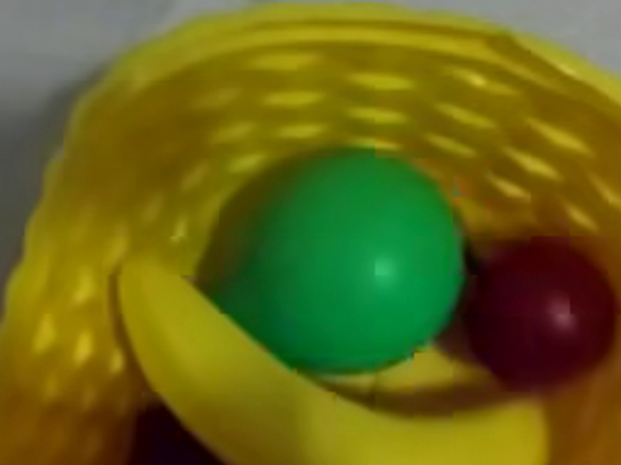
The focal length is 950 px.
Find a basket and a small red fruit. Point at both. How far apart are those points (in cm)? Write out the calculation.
Basket: at (271, 83), depth ≈ 25.4 cm
Small red fruit: at (539, 303), depth ≈ 28.1 cm
Gap across the image ≈ 10.2 cm
Depth gap = 28.1 − 25.4 = 2.7 cm
Total distance = √(gap across the image² + depth gap²) = √(10.2² + 2.7²) = 10.6 cm
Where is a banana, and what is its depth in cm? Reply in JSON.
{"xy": [432, 463], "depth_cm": 28.5}
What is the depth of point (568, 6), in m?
0.33
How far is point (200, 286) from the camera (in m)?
0.30
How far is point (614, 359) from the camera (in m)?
0.29
